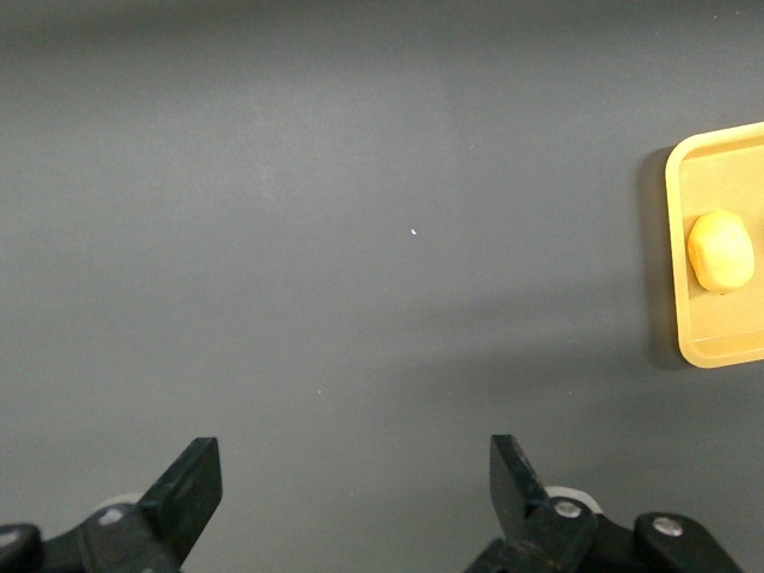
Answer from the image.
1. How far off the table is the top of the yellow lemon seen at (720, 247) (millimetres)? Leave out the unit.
51
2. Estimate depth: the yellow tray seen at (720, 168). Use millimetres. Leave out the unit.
515
